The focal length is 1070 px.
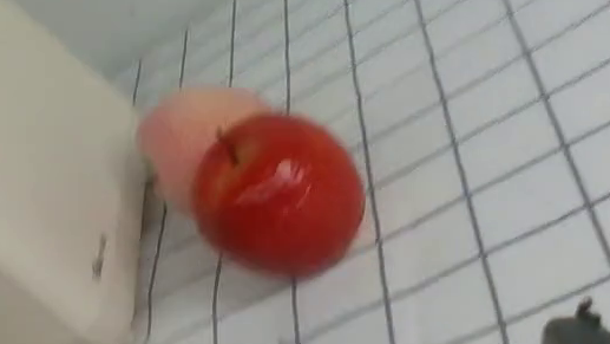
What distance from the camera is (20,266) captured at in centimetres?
49.1

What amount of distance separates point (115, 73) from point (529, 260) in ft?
1.677

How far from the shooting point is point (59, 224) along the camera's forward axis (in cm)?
52.7

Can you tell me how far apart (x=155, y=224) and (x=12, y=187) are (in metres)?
0.126

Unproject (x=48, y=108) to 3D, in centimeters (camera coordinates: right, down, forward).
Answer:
(-14.4, -3.6, 59.3)

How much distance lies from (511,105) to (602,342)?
385 mm

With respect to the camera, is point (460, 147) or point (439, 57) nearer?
point (460, 147)

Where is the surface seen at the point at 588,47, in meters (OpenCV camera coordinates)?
(0.123, -0.054, 0.473)

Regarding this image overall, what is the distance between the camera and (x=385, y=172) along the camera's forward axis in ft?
1.680

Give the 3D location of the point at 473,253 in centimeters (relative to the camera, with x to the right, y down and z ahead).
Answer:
(6.8, 3.3, 43.8)

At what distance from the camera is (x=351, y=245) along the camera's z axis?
492 millimetres

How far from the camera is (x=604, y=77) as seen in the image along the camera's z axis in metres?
0.453

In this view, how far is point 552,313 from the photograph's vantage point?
1.285 ft

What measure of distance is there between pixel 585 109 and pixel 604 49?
0.034 m

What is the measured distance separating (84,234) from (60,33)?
351 mm

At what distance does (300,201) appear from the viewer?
1.523ft

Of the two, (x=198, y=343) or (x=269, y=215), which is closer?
(x=269, y=215)

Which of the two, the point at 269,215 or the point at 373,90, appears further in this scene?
the point at 373,90

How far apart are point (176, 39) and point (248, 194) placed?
36.2cm

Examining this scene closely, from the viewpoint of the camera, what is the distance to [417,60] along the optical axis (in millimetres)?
557

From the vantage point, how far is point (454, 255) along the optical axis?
44.4 cm
